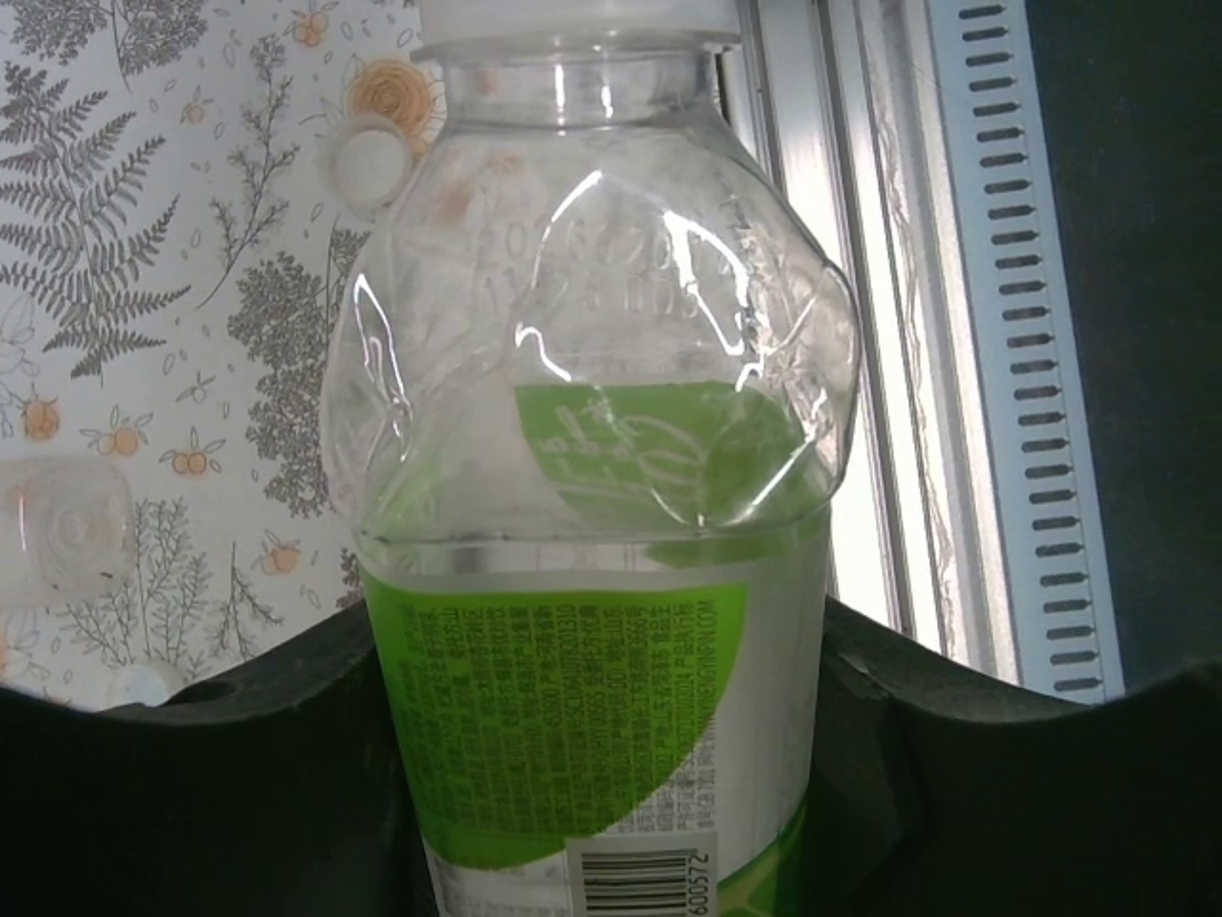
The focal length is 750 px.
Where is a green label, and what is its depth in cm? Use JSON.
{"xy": [548, 707], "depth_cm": 7.5}
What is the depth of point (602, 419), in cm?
7.0
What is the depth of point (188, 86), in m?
0.348
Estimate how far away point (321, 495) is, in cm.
33.6
